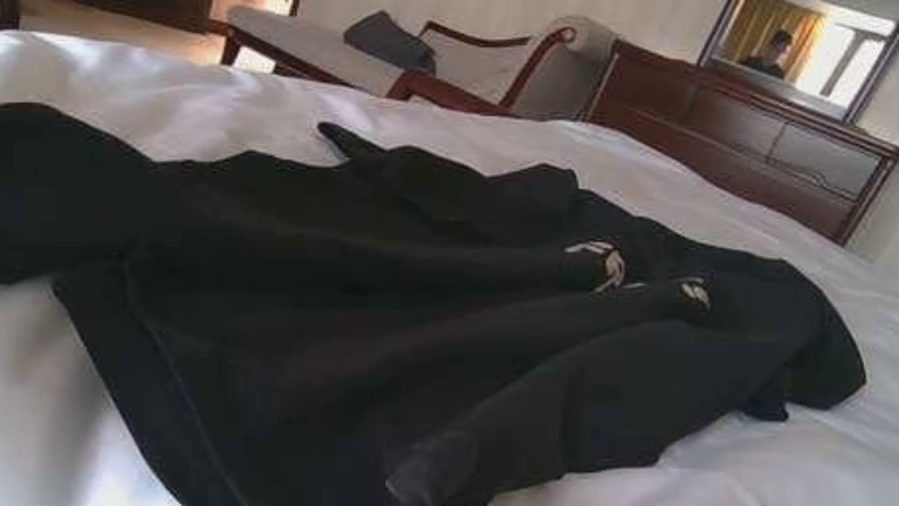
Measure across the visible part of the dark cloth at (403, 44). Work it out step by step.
True span ≈ 45.8 cm
Edges: (355, 23), (434, 58)
Apparent span = √((434 - 355)² + (58 - 23)²) = 86 px
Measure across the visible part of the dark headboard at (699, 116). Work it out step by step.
True span ≈ 113.1 cm
Edges: (606, 73), (873, 197)
Apparent span = √((873 - 606)² + (197 - 73)²) = 294 px
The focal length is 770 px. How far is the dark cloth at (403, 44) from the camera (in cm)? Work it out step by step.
Depth = focal length × true span / apparent span = 770 × 45.8 / 86 = 410.1 cm
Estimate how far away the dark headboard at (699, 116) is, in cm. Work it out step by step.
Depth = focal length × true span / apparent span = 770 × 113.1 / 294 = 296.2 cm
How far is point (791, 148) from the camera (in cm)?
289.5
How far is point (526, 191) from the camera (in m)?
0.71
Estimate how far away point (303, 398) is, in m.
0.30
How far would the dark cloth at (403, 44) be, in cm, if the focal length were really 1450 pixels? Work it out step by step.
Depth = focal length × true span / apparent span = 1450 × 45.8 / 86 = 772.2 cm
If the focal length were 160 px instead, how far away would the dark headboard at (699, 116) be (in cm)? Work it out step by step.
Depth = focal length × true span / apparent span = 160 × 113.1 / 294 = 61.6 cm
